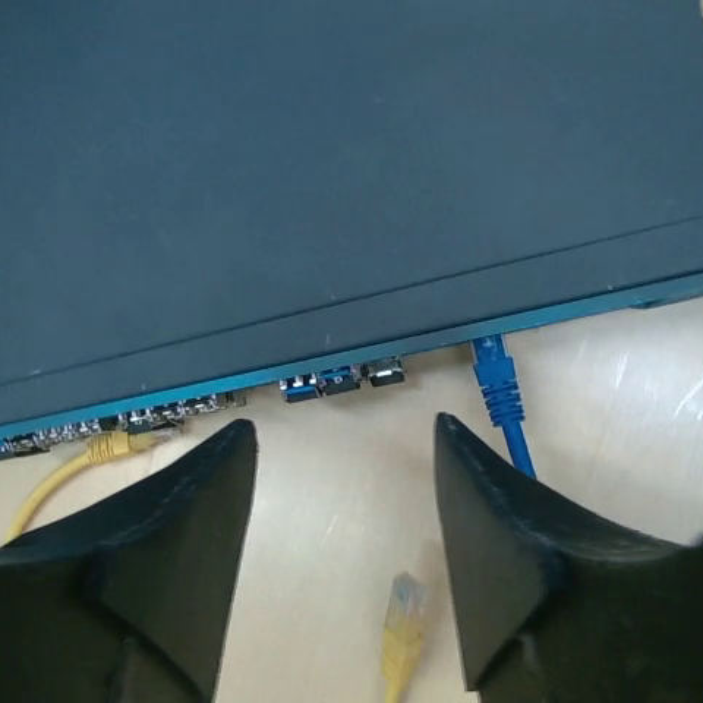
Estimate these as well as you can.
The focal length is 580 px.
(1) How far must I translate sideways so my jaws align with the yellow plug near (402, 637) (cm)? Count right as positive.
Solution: +2.0
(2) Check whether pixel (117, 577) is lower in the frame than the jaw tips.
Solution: yes
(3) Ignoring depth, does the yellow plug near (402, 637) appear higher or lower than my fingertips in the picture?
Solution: lower
